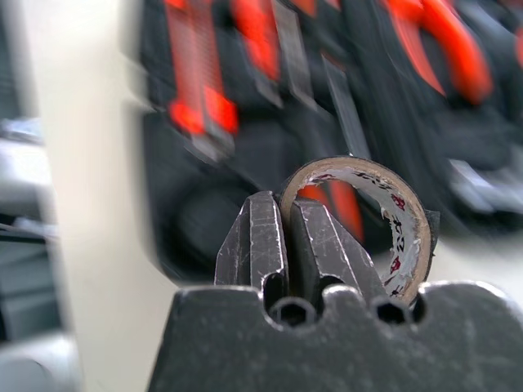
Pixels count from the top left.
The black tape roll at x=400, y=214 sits 10.5 centimeters from the camera.
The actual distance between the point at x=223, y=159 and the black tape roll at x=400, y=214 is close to 10.1 centimeters.
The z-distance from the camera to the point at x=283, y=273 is 6.1 centimeters.
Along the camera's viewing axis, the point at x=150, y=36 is 20.7 centimeters out.
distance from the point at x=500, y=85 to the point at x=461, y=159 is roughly 5.5 centimeters
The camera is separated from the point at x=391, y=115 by 17.3 centimeters.
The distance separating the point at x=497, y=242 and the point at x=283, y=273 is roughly 15.3 centimeters.
